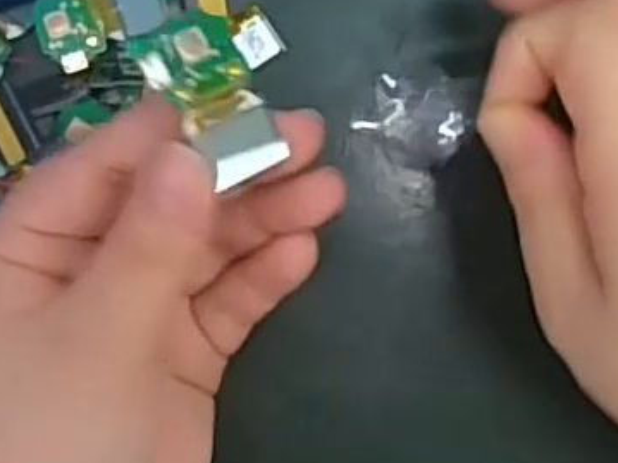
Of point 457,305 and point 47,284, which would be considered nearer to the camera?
point 47,284

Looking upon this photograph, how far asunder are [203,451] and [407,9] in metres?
0.145

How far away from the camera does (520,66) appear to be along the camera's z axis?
242 mm

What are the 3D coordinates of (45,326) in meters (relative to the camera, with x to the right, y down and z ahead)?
(-0.060, 0.022, 0.236)

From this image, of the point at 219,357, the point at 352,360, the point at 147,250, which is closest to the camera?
the point at 147,250

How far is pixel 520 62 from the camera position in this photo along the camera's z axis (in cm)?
24.2

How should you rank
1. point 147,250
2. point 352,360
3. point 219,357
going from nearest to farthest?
point 147,250 < point 219,357 < point 352,360

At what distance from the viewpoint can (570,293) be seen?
23.9 centimetres

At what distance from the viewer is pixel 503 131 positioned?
0.246 m

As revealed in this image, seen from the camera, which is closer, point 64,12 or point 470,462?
point 64,12

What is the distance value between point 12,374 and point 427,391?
0.146m

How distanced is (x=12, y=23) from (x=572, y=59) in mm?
164

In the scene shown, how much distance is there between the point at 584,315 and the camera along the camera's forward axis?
23.7 centimetres

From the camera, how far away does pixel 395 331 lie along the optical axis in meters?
0.335

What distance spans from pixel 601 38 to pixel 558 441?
0.152 meters

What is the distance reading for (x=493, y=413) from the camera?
0.335m

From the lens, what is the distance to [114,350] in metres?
0.231

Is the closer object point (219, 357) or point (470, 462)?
point (219, 357)

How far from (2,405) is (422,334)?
146 mm

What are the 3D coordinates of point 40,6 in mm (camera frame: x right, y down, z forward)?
(-79, -66, 300)

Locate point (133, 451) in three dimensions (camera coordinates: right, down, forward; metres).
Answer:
(-0.041, 0.051, 0.241)

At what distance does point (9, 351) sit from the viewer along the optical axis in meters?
0.239

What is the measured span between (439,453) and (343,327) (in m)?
0.051
